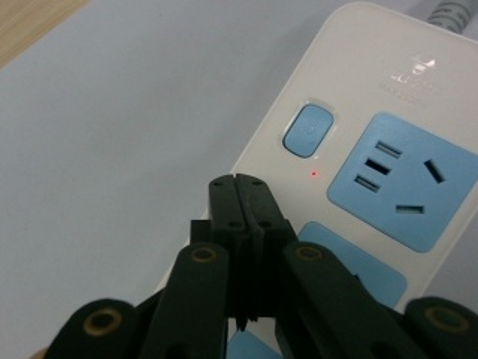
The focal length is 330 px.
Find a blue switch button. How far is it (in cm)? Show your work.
Position in the image: (308, 129)
Edge pixels: (293, 152), (322, 108)
Apparent size = sqrt((322 - 293)**2 + (152 - 108)**2) = 53 px
Physical size ~ 1.8 cm
Distance = focal length * physical size / apparent size = 330 * 1.8 / 53 = 11.2 cm
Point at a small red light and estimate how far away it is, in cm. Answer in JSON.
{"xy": [314, 174], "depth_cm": 10.7}
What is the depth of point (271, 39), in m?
0.151
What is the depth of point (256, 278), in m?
0.078
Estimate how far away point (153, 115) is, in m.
0.160
